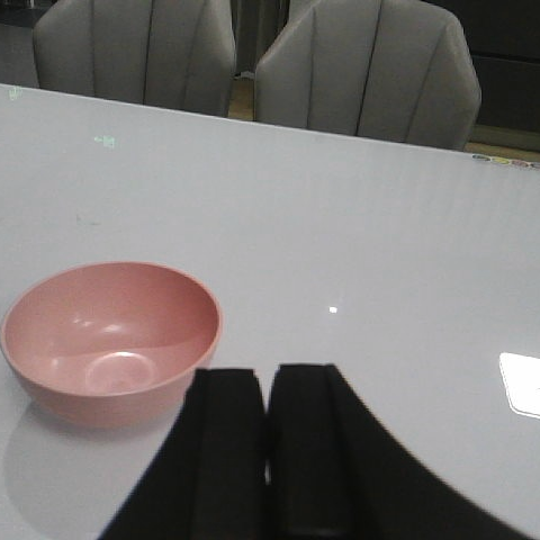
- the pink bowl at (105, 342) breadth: 13.0 centimeters
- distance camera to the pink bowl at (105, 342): 40.0 centimeters
